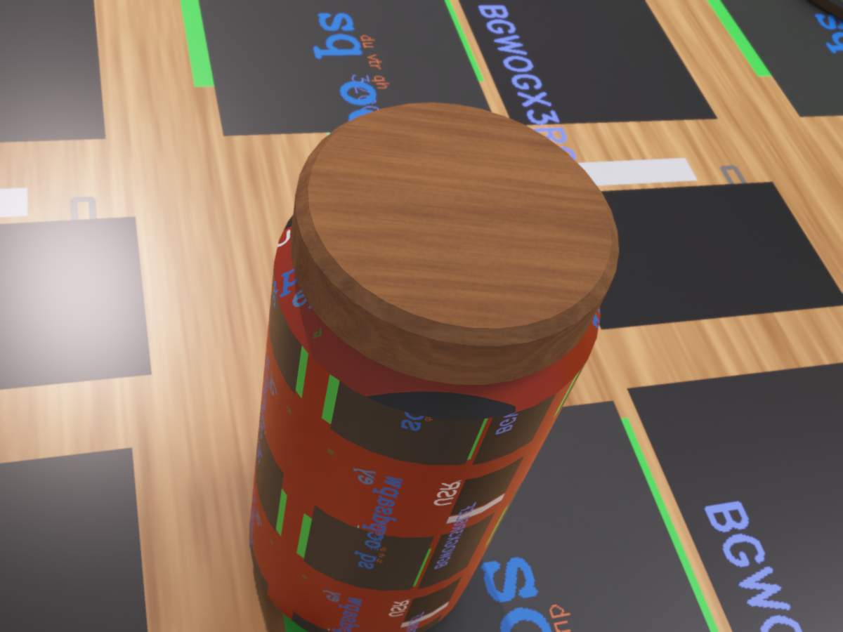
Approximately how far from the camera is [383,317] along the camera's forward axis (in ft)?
0.504

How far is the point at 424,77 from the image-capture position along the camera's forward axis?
16.07 inches

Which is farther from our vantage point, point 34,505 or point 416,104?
point 34,505

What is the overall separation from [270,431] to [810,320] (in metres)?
0.236

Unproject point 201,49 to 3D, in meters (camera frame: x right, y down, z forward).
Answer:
(-0.088, -0.107, 0.394)

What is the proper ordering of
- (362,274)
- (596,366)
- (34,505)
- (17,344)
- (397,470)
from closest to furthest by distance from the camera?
(362,274) < (397,470) < (34,505) < (17,344) < (596,366)

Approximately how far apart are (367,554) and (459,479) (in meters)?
0.037

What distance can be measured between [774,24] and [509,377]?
38.8cm

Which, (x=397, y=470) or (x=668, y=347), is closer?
(x=397, y=470)

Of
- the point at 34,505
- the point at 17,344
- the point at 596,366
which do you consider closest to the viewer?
the point at 34,505

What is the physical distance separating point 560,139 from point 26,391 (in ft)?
0.743

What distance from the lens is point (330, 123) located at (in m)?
0.380

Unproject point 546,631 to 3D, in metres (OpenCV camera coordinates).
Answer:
(0.034, 0.087, 0.269)

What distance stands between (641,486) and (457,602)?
72mm

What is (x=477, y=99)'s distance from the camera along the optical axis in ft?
1.331

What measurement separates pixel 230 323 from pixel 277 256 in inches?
5.42

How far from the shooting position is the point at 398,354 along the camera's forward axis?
158mm

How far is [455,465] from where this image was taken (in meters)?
0.179

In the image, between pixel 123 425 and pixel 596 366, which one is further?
pixel 596 366

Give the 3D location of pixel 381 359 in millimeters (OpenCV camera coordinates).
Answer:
(-7, 7, 161)

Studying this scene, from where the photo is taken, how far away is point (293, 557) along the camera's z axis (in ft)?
0.741

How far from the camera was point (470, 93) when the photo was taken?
407 millimetres

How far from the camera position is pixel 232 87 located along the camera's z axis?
1.257 ft
